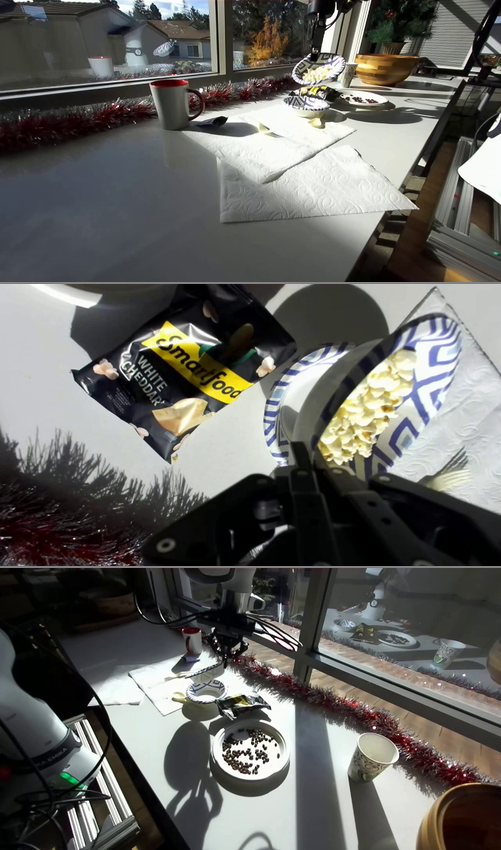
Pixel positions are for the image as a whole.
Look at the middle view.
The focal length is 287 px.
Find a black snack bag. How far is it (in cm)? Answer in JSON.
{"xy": [188, 370], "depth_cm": 23.7}
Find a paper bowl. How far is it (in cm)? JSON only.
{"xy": [426, 378], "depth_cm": 20.1}
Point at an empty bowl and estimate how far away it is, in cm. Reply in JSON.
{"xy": [278, 400], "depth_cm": 27.8}
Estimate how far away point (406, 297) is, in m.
0.302
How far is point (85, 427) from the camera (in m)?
0.297
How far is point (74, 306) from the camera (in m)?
0.259
